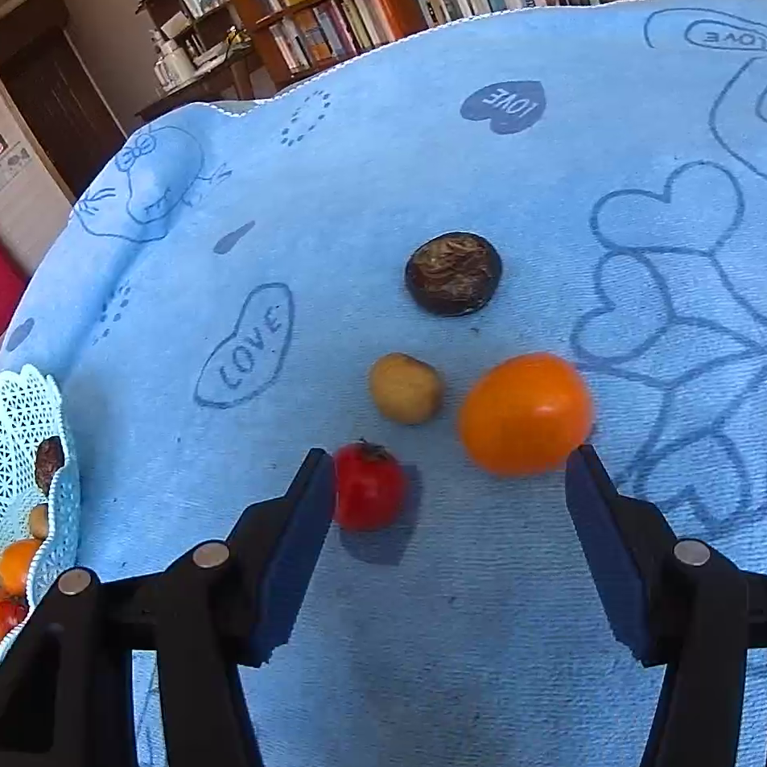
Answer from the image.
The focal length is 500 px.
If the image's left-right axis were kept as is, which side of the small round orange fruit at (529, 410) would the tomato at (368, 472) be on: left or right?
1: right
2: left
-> 2: left
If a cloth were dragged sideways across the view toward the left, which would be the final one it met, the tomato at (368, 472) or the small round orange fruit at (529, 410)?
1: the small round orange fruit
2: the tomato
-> 2: the tomato
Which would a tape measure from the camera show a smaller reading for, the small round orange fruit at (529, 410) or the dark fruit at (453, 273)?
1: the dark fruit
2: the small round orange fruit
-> 2: the small round orange fruit
